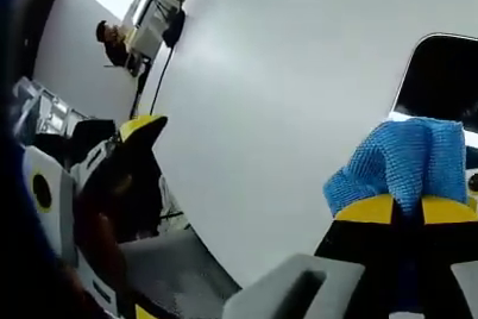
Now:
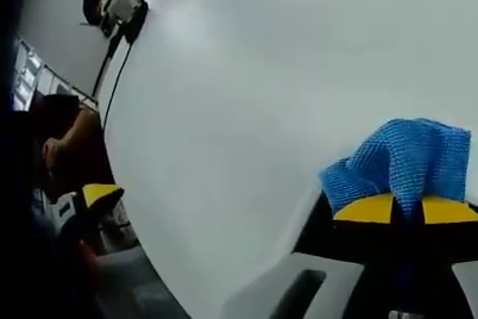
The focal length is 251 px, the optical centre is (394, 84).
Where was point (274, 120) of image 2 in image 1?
[346, 47]
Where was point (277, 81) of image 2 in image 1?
[343, 18]
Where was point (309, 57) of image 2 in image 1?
out of view
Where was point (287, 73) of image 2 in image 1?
[351, 9]
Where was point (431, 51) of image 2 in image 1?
out of view
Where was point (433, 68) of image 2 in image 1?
out of view
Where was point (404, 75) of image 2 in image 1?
out of view
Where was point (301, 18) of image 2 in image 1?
out of view
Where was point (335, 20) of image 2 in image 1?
out of view
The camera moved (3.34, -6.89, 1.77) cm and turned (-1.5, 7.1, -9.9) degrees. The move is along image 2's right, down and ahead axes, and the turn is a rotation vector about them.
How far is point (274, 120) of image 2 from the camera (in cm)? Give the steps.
In image 1: (346, 47)
Lens distortion: too large to triangulate
Depth by eye: about 16.8 cm
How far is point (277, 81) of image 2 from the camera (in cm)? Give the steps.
In image 1: (343, 18)
Lens distortion: too large to triangulate
Depth by eye: about 18.1 cm
